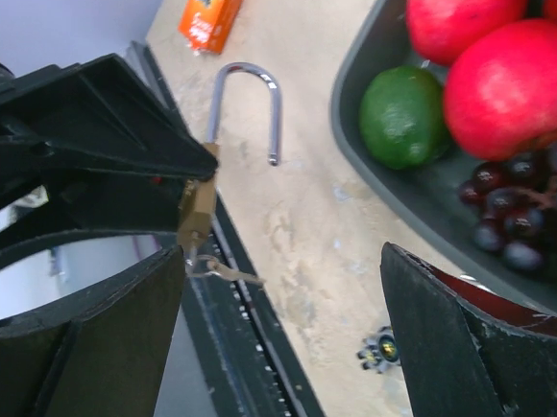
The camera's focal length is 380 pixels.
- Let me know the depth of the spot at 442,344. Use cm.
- Roughly 8.9 centimeters.
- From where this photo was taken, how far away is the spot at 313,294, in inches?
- Roughly 14.6 inches.
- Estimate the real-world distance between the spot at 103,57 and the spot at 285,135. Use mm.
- Roughly 249 millimeters.
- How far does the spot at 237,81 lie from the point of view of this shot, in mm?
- Roughly 490 millimeters.
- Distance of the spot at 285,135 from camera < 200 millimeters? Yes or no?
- No.
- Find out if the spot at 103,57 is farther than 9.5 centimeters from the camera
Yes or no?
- Yes.
